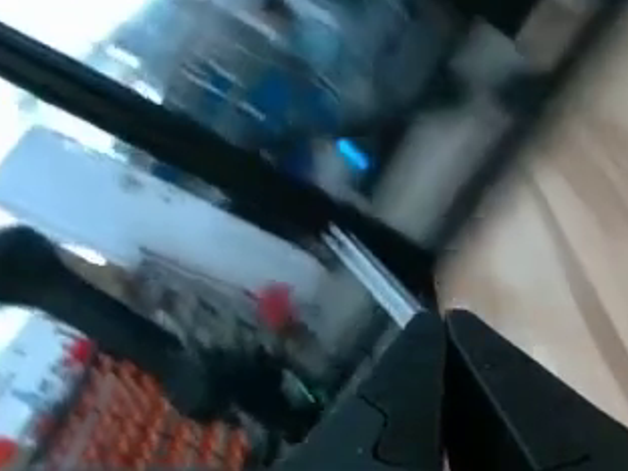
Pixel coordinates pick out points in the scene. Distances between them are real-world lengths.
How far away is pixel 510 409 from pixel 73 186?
14.819ft

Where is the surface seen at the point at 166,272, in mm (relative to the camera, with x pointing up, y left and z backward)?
(-237, 930, -4298)

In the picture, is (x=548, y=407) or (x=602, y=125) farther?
(x=602, y=125)

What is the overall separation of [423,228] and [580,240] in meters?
0.250

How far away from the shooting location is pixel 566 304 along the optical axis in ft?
1.346

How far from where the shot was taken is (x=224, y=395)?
715mm

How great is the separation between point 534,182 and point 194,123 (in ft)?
0.980

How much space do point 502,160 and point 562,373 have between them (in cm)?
25.5

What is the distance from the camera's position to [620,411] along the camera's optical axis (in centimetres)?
32.1

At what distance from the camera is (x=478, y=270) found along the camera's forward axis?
55.9 centimetres

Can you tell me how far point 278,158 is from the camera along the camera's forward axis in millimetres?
604

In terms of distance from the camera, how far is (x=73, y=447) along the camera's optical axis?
3.260 m

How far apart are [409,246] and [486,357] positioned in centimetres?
55.4

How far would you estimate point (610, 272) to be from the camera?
1.256ft

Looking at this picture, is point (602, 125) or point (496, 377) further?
point (602, 125)

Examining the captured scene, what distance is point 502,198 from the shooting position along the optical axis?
58.6 cm

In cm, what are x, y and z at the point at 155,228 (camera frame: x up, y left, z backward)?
(4.7, 100.2, -433.3)

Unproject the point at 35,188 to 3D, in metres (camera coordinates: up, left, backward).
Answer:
(0.298, 1.731, -4.272)

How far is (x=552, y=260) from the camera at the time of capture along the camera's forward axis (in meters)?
0.451
